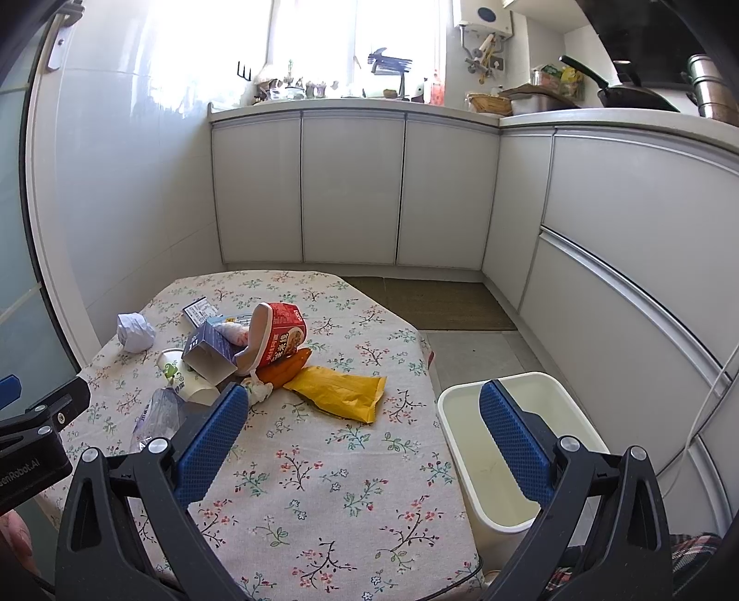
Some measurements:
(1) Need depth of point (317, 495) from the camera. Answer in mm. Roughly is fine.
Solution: About 233 mm
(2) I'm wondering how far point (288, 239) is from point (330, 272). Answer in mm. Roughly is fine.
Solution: About 242 mm
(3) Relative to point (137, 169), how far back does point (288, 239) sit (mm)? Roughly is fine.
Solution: About 609 mm
